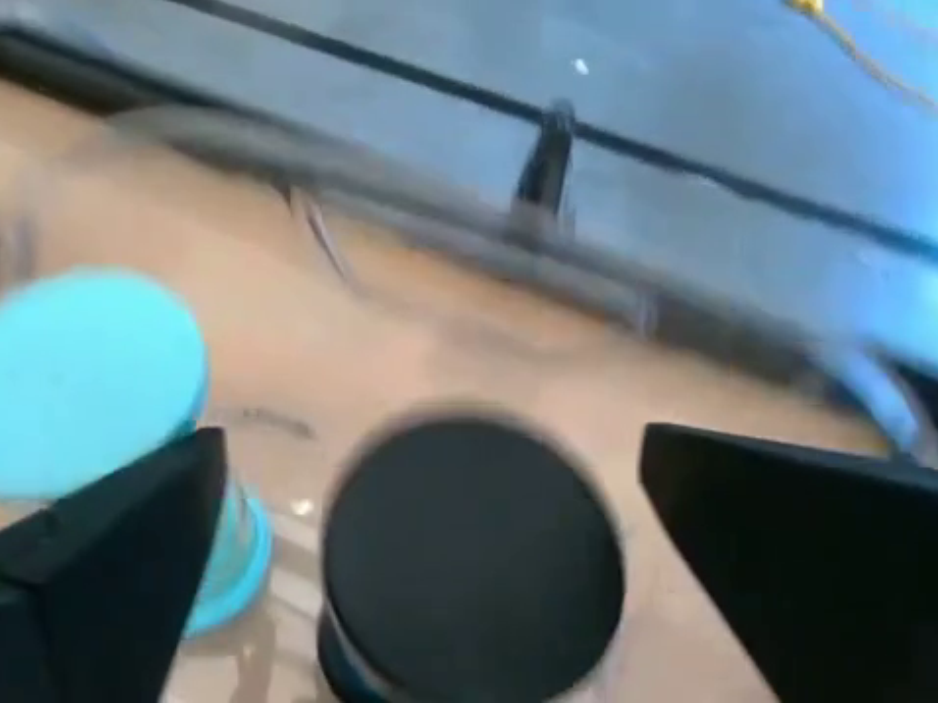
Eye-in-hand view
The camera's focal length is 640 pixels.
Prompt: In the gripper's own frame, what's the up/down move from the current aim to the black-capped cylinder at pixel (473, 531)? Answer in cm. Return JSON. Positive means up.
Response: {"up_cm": -0.5}

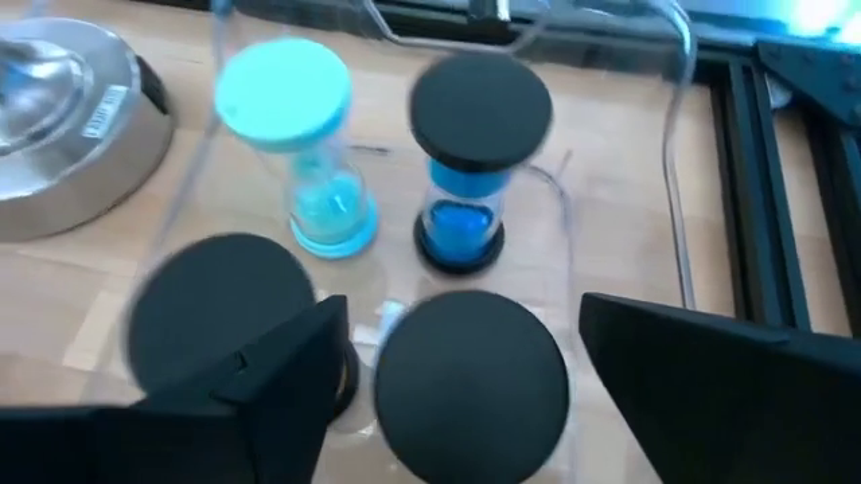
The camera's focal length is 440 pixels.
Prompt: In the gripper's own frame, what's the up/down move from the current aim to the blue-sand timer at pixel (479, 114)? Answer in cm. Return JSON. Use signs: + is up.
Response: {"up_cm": 4.4}

